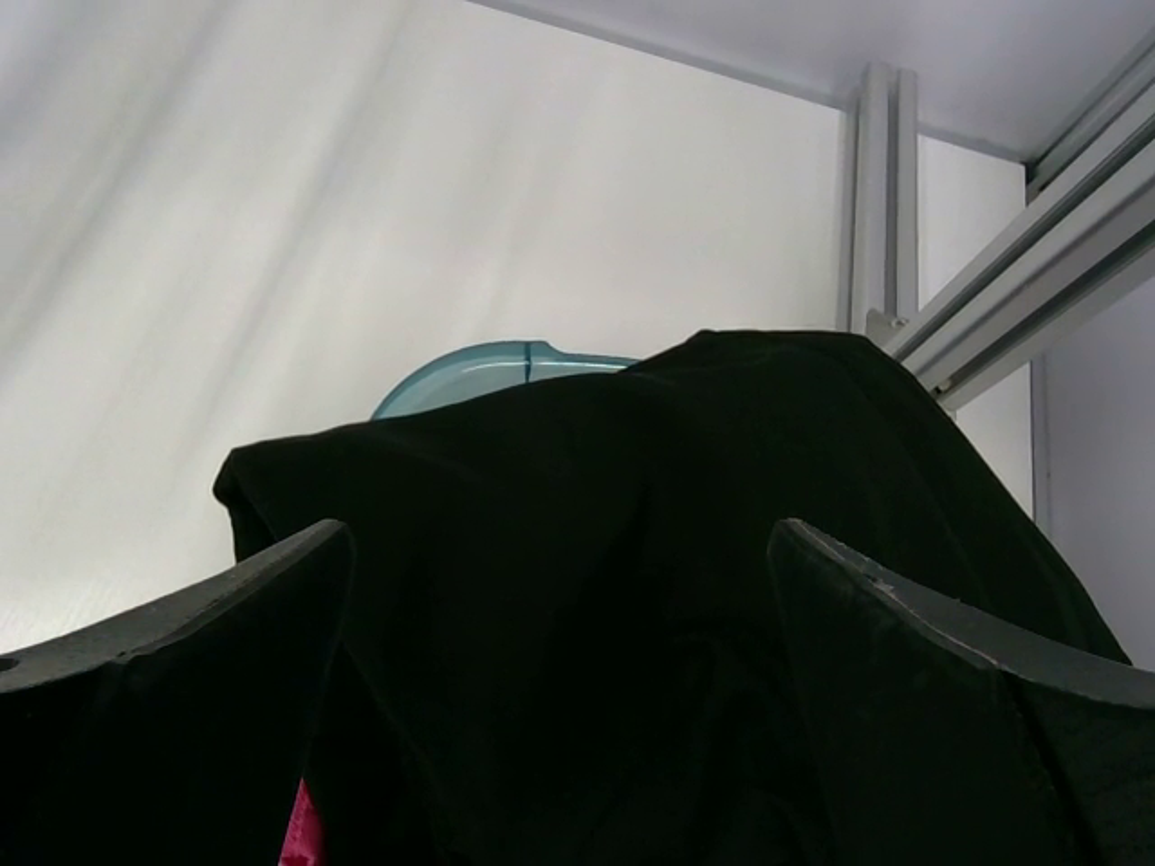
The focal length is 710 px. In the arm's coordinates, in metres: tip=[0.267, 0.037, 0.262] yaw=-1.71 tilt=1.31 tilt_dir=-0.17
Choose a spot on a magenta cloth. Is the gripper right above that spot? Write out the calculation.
Magenta cloth: pixel (307, 821)
Where the gripper would land: (534, 601)
Gap right in the picture ≈ -0.073 m
Gap up in the picture ≈ -0.063 m
Picture right, in the arm's axes = (cos(yaw), sin(yaw)) = (cos(-1.71), sin(-1.71)) = (-0.139, -0.990)
Picture up, in the arm's axes = (-sin(yaw), cos(yaw)) = (0.990, -0.139)
Move = gap right · picture right + gap up · picture up = -0.073 · (-0.139, -0.990) + (-0.063) · (0.990, -0.139) = (-0.052, 0.081) m
New position = tip + move = (0.267, 0.037) + (-0.052, 0.081) = (0.215, 0.118) m
Length of the move = √((-0.052)² + 0.081²) = 0.096 m
Lined up (within 0.02 m)? 0.096 ≥ 0.02, so no
